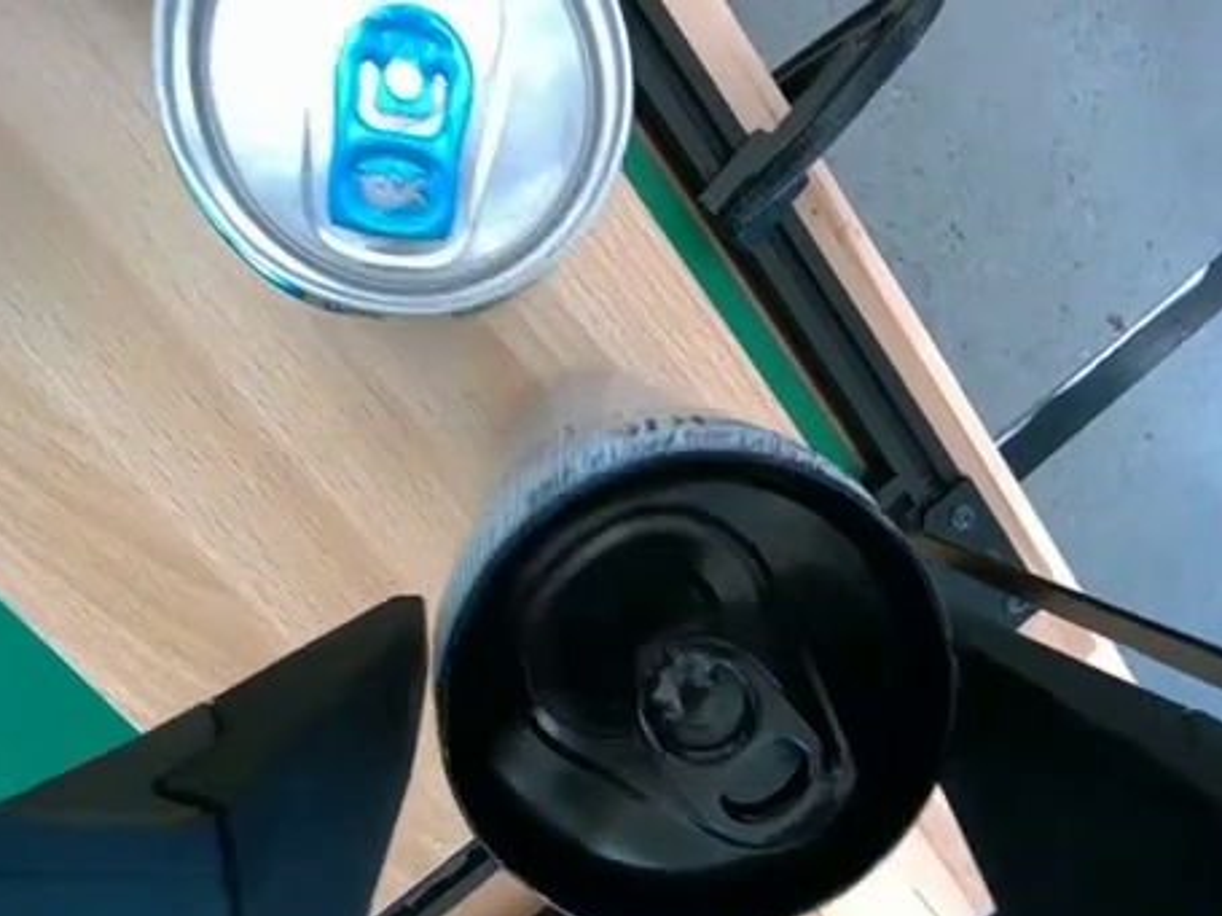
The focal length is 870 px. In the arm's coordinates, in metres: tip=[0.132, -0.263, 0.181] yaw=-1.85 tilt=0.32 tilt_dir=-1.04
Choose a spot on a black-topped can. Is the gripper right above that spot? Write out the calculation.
Black-topped can: pixel (688, 686)
Spot straight below the gripper: (674, 636)
Gap right in the image ≈ -0.007 m
Gap up in the image ≈ 0.002 m
Image right, in the arm's axes = (cos(yaw), sin(yaw)) = (cos(-1.85), sin(-1.85)) = (-0.276, -0.961)
Image up, in the arm's axes = (-sin(yaw), cos(yaw)) = (0.961, -0.276)
Move = gap right × image right + gap up × image up = -0.007 × (-0.276, -0.961) + 0.002 × (0.961, -0.276) = (0.004, 0.006) m
Target = tip + move = (0.132, -0.263) + (0.004, 0.006) = (0.136, -0.257) m
Length of the move = √(0.004² + 0.006²) = 0.007 m
Lined up (within 0.02 m)? 0.007 < 0.02, so yes
